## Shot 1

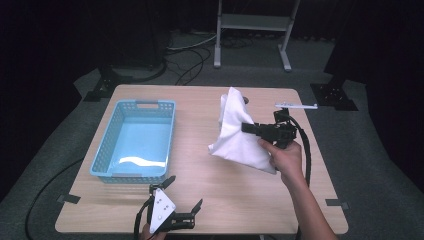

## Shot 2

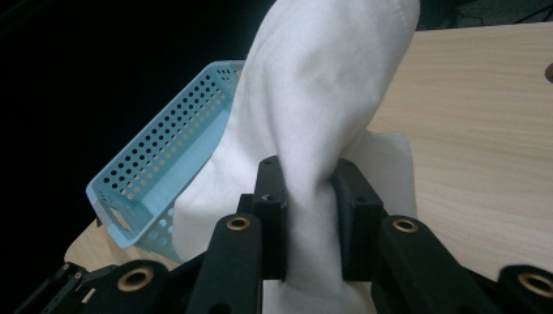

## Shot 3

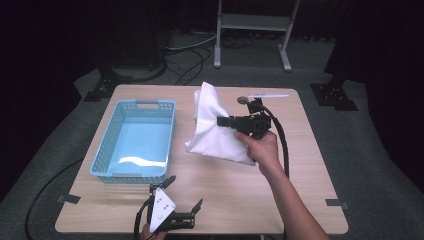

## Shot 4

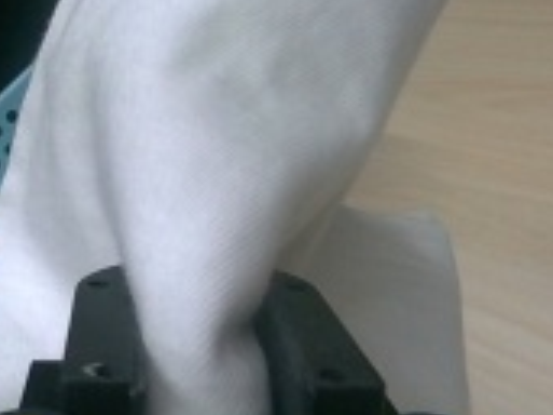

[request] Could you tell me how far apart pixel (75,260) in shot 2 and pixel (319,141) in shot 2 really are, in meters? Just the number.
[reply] 0.551
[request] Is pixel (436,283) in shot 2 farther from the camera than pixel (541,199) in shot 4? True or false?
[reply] False.
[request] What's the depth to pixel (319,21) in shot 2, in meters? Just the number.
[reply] 0.088
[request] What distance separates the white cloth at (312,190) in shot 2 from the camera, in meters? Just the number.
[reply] 0.082
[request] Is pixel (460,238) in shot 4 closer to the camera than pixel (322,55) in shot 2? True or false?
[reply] False.
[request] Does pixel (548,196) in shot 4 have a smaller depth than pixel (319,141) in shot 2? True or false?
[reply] False.
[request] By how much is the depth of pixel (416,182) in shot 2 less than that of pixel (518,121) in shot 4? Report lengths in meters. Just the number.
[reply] 0.115
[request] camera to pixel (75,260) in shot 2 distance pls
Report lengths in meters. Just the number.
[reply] 0.470
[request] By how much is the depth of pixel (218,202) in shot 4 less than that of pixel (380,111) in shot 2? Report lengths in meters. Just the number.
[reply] 0.284
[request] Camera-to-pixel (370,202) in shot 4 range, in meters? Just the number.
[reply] 0.386
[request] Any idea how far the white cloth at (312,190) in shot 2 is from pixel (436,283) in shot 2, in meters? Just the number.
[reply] 0.039
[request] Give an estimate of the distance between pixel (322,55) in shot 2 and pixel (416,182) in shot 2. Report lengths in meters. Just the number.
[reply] 0.239
